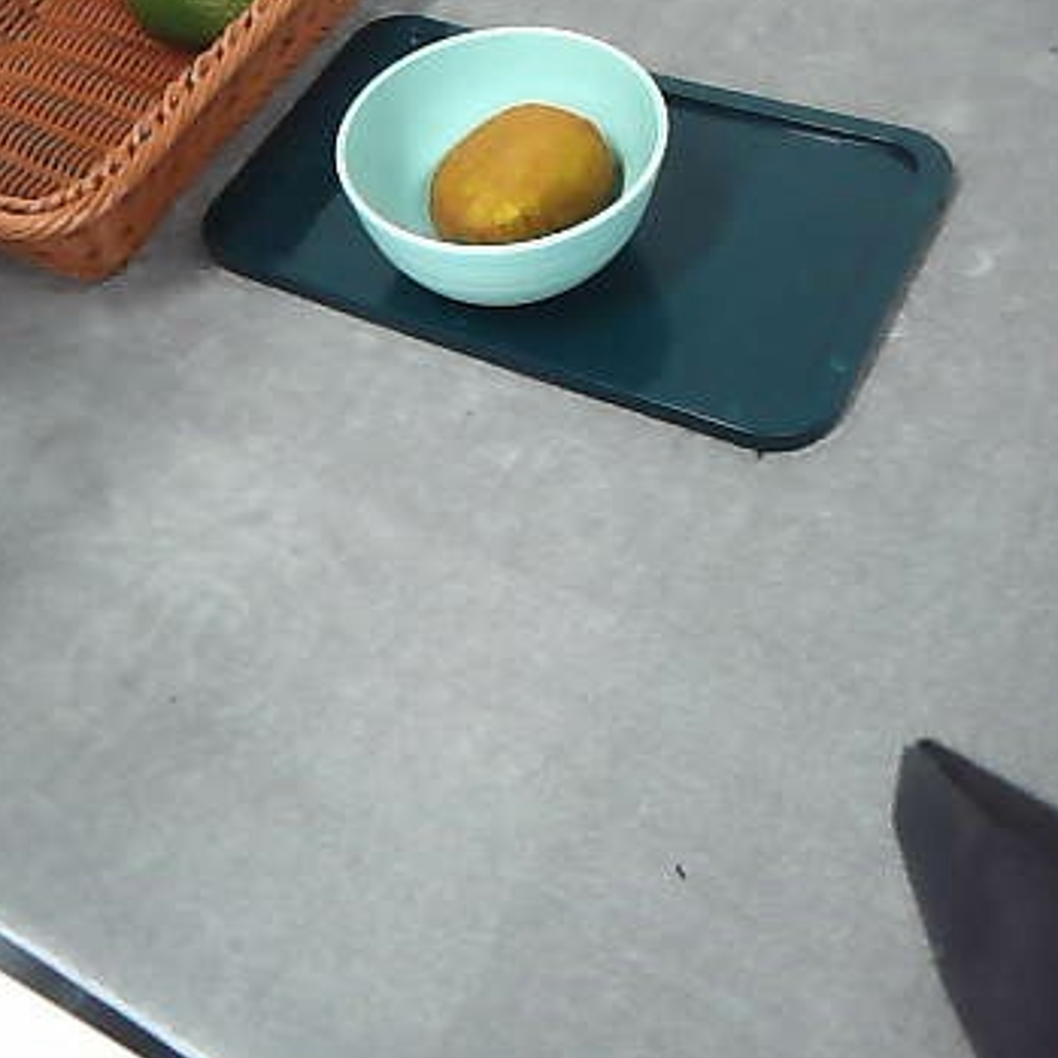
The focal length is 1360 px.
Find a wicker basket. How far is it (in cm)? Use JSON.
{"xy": [10, 74], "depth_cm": 63.6}
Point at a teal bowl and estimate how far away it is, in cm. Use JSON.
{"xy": [492, 274], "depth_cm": 48.0}
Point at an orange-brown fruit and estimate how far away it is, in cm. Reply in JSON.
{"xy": [522, 177], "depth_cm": 49.8}
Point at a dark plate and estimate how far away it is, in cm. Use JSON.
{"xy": [771, 283], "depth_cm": 50.6}
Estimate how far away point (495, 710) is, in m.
0.42
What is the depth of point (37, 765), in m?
0.44
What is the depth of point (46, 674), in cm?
45.6
